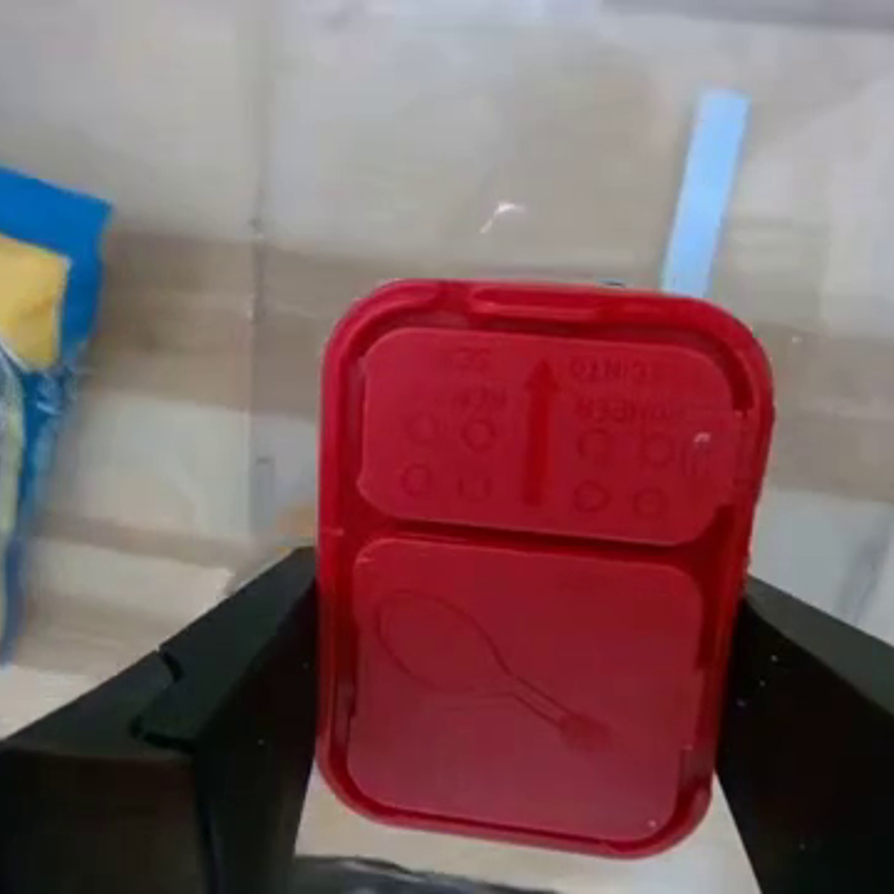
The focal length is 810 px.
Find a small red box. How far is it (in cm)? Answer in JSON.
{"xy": [542, 448], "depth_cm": 8.5}
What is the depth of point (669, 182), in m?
0.159
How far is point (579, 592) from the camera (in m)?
0.088
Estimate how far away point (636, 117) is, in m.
0.156
